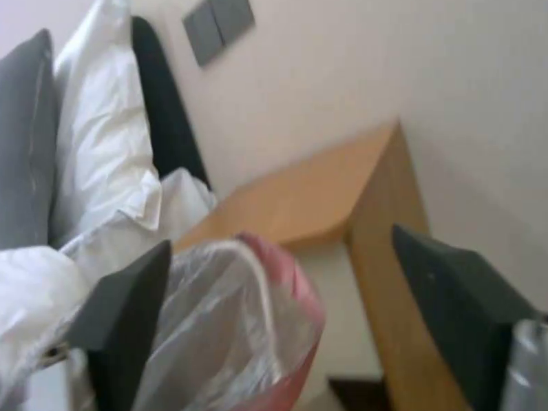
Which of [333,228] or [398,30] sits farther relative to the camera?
[398,30]

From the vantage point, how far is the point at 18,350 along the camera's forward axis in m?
0.348

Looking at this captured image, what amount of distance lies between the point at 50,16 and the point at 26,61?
0.405 meters

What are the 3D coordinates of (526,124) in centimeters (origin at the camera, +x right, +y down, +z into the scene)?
(39.0, -9.4, 53.7)

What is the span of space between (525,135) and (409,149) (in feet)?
0.560

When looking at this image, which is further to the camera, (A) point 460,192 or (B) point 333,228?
(A) point 460,192

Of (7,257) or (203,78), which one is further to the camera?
(203,78)

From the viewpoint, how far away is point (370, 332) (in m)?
0.399

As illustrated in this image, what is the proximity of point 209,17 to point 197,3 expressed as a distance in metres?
0.039

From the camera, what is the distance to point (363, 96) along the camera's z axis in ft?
2.113

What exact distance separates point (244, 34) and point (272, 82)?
9.9cm

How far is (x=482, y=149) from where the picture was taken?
0.575 meters

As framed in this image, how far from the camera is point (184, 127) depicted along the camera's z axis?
0.863 meters

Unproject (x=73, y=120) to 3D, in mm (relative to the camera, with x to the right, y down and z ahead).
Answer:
(-444, -141, 720)

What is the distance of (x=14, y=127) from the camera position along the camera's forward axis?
62.7cm

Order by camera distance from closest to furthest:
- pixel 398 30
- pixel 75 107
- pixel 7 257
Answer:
pixel 7 257
pixel 398 30
pixel 75 107

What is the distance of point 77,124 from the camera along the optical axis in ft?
2.354

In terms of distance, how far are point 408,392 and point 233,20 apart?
61.8 cm

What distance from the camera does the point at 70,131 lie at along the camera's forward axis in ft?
2.354

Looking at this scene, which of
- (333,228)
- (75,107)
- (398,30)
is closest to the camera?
(333,228)

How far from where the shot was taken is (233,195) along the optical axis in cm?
79.0

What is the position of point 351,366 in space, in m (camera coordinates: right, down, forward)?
(0.099, 0.155, 0.430)

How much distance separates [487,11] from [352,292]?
0.392 metres
